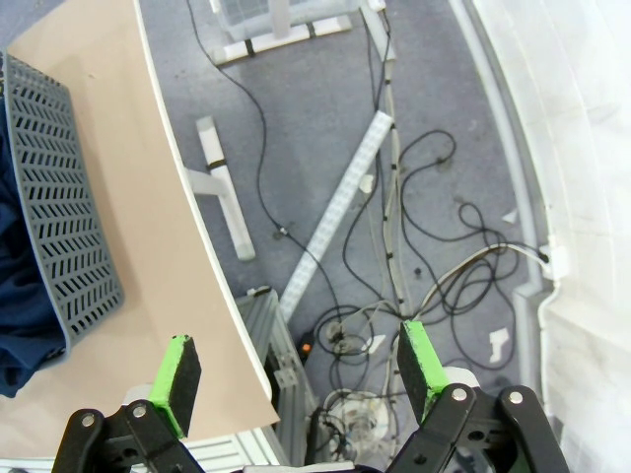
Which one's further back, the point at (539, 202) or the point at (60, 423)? The point at (539, 202)
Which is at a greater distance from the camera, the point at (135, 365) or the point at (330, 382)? The point at (330, 382)
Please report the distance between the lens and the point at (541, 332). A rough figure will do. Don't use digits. One hundred nineteen centimetres
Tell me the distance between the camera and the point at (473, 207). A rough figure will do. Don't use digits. One hundred twenty-three centimetres
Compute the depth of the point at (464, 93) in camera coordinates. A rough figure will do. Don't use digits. One hundred seventeen centimetres
